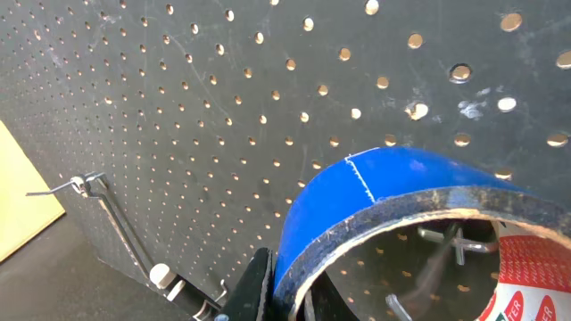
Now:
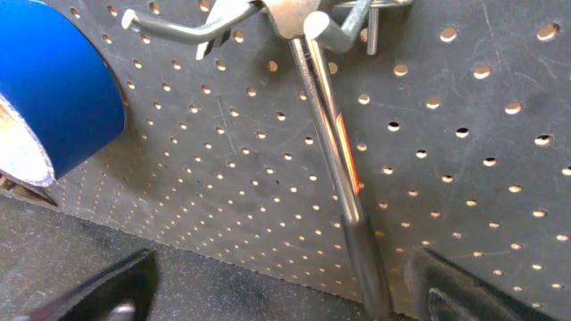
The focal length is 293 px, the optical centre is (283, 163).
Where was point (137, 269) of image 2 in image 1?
on the gripper
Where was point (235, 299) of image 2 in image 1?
out of view
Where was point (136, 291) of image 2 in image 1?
on the gripper
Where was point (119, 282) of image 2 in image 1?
on the gripper
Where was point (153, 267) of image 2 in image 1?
on the gripper
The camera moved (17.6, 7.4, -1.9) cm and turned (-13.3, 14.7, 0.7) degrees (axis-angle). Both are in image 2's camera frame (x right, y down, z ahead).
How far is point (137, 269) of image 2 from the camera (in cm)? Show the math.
Match in image 1: it moves with the camera, so can't triangulate
Depth ≈ 8.6 cm
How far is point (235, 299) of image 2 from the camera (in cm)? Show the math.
Match in image 1: out of view, so can't triangulate
Depth ≈ 27.2 cm
